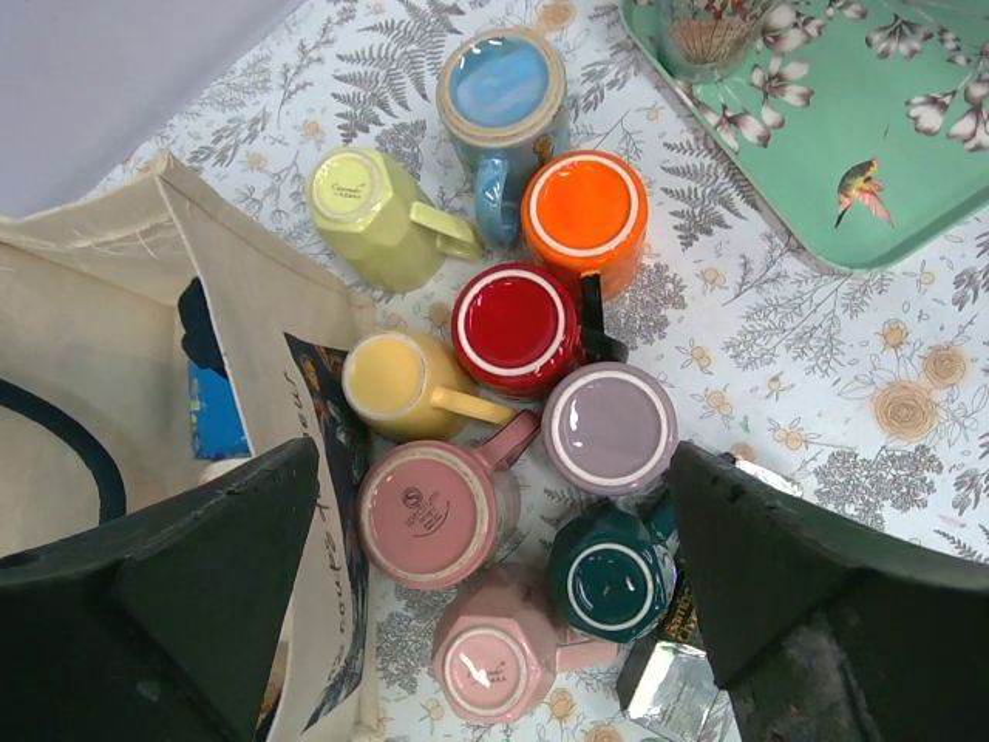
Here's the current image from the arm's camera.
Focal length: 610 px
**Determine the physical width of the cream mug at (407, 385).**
0.068 metres

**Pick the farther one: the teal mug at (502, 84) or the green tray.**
the green tray

